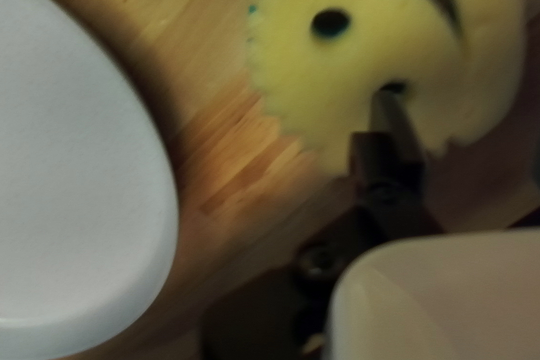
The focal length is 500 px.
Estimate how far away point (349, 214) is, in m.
0.114
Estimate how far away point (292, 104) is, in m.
0.185
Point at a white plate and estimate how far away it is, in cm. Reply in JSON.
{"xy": [0, 207], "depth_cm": 26.5}
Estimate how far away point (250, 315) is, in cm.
9.3
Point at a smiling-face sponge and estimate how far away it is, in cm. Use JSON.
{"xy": [387, 5], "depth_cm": 16.6}
